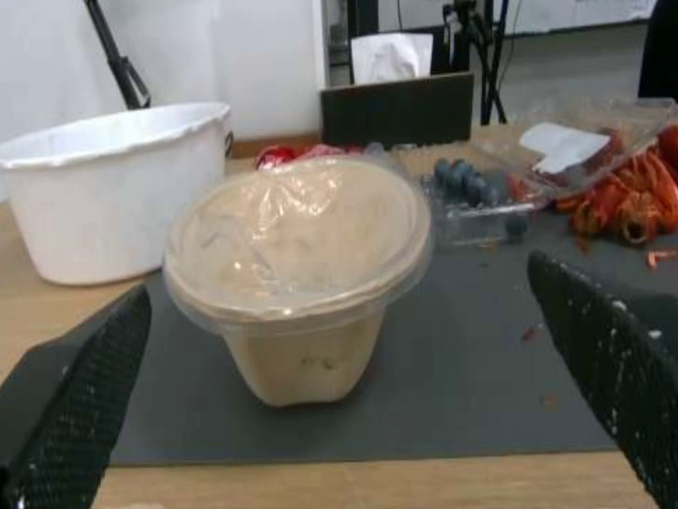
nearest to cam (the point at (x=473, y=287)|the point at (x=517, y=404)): the point at (x=517, y=404)
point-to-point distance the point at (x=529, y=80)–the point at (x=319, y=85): 239.4 cm
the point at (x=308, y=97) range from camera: 74.2 cm
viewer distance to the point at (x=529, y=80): 277.3 cm
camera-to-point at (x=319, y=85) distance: 75.0 cm
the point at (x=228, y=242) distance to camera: 28.0 cm
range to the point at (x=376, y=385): 24.5 cm
